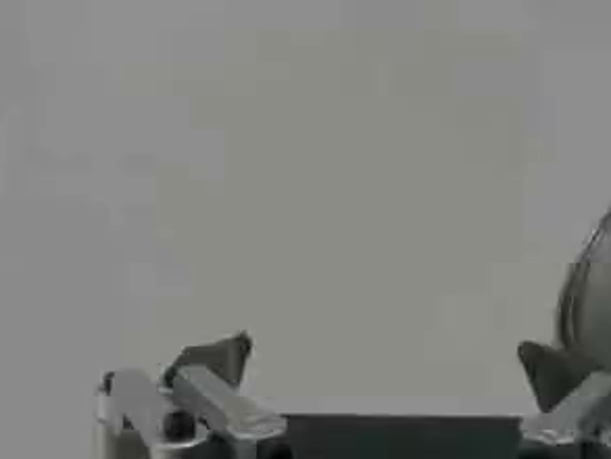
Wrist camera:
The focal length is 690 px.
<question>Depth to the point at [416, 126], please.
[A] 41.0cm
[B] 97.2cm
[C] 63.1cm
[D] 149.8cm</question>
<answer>[C] 63.1cm</answer>
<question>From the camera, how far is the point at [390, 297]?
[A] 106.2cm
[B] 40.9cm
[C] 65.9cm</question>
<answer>[C] 65.9cm</answer>
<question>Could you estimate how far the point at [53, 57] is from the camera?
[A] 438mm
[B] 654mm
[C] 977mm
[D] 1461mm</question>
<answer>[B] 654mm</answer>
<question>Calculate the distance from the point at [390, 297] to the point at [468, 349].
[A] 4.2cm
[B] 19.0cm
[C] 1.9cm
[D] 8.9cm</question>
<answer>[D] 8.9cm</answer>
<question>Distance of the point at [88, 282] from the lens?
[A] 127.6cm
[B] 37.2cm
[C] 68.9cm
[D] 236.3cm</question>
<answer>[C] 68.9cm</answer>
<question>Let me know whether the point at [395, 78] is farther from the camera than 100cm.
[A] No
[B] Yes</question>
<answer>[A] No</answer>
